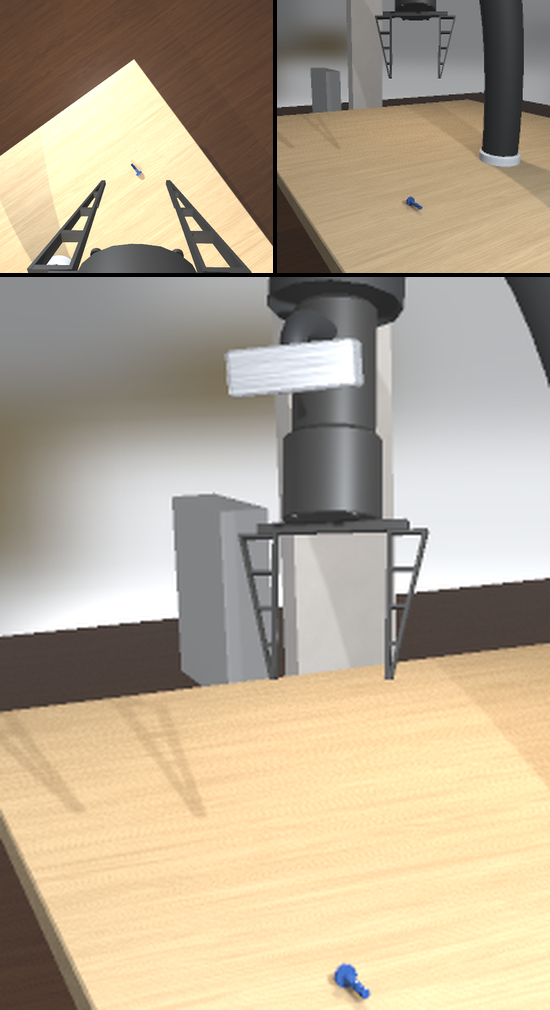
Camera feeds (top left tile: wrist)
Q1. Of the spot at (161, 11) and the bolt at (136, 170), which has the smaller depth?
Options: the spot at (161, 11) | the bolt at (136, 170)
A1. the bolt at (136, 170)

Q2. How much more distant than the spot at (85, 171) is the spot at (244, 81)?
Options: 314 millimetres | 679 millimetres | 213 millimetres | 461 millimetres
A2. 679 millimetres

Q3. Compute the depth of the spot at (28, 18) in camera coordinates.
Options: 1705 millimetres | 1080 millimetres | 685 millimetres
A3. 1080 millimetres

